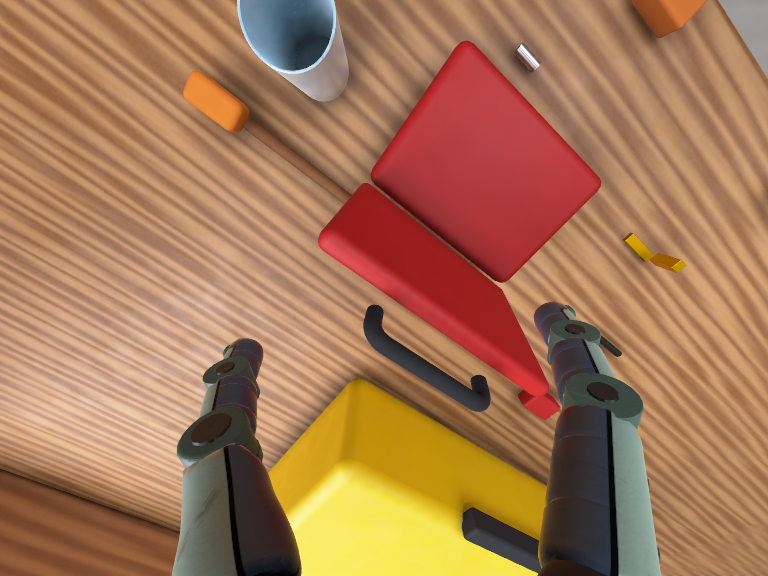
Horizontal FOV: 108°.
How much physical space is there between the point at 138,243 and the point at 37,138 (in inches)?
6.18

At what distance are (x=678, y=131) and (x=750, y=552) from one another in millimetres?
1145

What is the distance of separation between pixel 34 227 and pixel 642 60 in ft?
2.678

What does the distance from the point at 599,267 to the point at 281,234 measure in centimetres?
47.5

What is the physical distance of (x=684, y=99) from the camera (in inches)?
13.28

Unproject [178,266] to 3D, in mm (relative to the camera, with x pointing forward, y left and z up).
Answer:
(419, 309, 32)

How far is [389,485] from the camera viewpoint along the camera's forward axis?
35.8cm

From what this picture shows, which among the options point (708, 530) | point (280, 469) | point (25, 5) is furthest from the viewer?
point (708, 530)

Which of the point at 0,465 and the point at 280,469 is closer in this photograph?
the point at 280,469

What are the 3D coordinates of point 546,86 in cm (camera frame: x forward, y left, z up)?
(33.2, -19.3, 23.9)

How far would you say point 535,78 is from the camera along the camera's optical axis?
32.9cm

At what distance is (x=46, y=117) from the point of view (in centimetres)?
34.3

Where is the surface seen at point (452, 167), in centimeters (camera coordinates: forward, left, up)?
(30.2, -7.4, 13.0)

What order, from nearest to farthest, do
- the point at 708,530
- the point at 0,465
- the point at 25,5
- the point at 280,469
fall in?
the point at 25,5 < the point at 280,469 < the point at 0,465 < the point at 708,530

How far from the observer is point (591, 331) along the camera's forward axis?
0.229 ft

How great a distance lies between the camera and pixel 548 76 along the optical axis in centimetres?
32.8

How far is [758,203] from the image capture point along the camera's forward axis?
0.385m

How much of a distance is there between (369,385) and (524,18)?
1.734ft

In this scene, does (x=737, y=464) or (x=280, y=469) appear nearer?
(x=280, y=469)

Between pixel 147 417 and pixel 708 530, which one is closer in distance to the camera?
pixel 147 417

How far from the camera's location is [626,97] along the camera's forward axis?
0.336 meters

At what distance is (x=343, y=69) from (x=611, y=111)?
0.325 metres

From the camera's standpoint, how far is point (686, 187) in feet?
1.237
